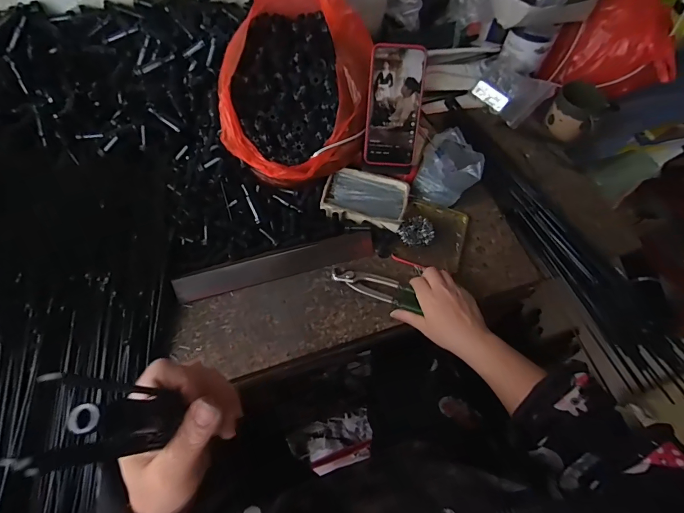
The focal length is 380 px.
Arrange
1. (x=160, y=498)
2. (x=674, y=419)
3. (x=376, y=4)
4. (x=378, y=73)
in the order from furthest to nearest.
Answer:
(x=674, y=419), (x=376, y=4), (x=378, y=73), (x=160, y=498)

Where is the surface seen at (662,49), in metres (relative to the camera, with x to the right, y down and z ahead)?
(0.616, -0.398, 0.728)

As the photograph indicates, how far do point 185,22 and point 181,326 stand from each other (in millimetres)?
506

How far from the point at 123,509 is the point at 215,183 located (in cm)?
42.1

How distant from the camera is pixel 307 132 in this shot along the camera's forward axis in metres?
0.568

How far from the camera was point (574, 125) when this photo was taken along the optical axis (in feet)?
2.393

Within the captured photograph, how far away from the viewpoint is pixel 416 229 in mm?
588

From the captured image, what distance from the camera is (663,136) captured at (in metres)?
1.051

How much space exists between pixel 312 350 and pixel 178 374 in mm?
278

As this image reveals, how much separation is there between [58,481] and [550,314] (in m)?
1.311

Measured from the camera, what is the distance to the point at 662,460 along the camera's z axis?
12.29 inches

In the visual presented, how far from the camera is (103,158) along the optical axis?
1.843 ft

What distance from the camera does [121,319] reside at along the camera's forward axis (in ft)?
1.567

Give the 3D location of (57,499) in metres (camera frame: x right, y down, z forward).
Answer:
(-0.295, 0.252, 0.393)

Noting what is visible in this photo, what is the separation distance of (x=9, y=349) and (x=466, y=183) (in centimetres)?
64.3

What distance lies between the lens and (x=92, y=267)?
19.46 inches

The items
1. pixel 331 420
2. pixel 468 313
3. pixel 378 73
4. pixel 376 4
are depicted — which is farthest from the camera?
pixel 331 420

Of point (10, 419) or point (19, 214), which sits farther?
point (19, 214)

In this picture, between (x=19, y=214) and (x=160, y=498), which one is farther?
(x=19, y=214)

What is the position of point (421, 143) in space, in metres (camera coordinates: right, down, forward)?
(0.133, -0.190, 0.636)

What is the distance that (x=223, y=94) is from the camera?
0.535 meters

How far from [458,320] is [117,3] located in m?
0.770

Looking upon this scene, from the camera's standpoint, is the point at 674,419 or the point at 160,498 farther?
the point at 674,419
